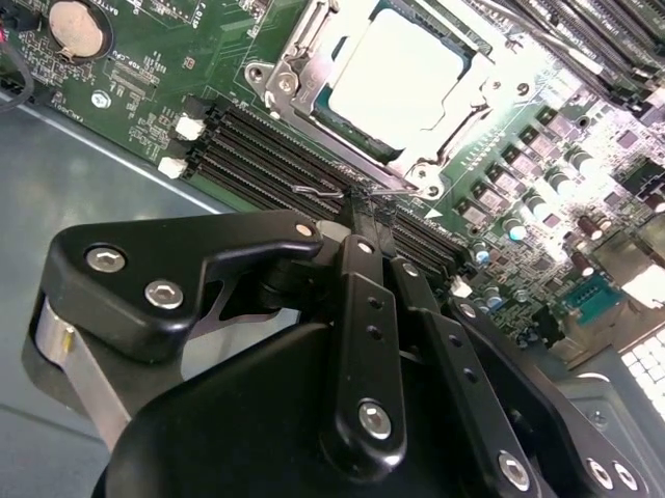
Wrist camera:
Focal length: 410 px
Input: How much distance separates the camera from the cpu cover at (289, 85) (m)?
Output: 0.166 m
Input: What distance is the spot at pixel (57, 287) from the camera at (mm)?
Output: 69 mm
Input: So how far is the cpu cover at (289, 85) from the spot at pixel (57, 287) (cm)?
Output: 12.4 cm
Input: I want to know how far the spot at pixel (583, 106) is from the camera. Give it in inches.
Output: 6.7 in
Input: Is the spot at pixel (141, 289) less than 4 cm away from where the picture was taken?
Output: no
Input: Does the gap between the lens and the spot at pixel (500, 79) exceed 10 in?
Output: no
